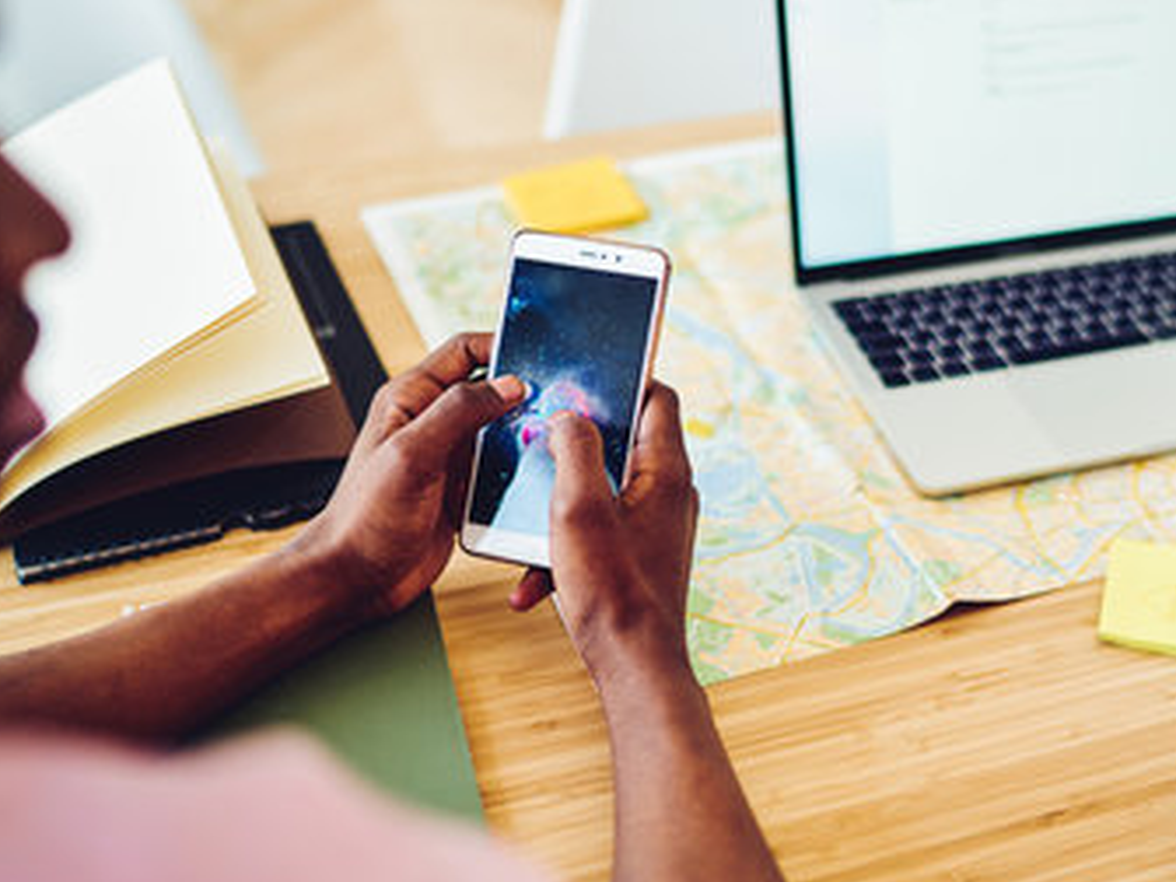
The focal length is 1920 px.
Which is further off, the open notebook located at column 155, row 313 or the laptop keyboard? The laptop keyboard
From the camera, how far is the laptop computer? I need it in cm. Approx. 116.4 cm
